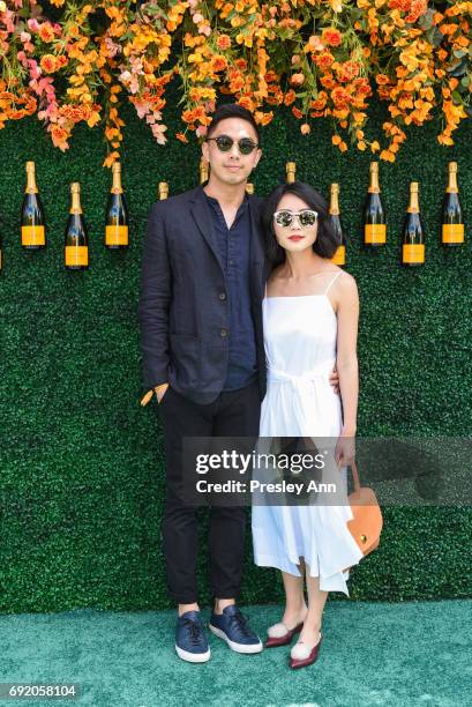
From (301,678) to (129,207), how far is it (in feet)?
6.29

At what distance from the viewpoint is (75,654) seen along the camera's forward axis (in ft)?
9.02

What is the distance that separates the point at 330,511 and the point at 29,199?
170 cm

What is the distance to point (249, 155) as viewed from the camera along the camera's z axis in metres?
2.58

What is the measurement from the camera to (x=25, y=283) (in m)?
3.05

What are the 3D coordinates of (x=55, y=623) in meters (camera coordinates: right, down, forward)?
(-0.73, 1.10, 3.03)

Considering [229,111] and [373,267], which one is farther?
[373,267]

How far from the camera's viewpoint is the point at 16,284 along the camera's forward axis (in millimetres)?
3053

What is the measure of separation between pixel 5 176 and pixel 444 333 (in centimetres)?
195

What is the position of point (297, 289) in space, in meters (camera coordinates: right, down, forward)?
(0.21, -0.22, 2.60)

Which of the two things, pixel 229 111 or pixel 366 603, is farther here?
pixel 366 603

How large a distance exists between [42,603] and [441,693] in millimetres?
1641

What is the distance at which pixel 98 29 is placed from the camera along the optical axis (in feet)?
9.25

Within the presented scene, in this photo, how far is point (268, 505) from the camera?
274 centimetres

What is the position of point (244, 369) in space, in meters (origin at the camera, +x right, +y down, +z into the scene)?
(0.03, 0.06, 2.66)

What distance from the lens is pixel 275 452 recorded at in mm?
2701

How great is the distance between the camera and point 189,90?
2.77 meters

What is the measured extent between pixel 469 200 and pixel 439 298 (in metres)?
0.44

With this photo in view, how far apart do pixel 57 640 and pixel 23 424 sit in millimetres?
864

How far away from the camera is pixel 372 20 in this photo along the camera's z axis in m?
2.66
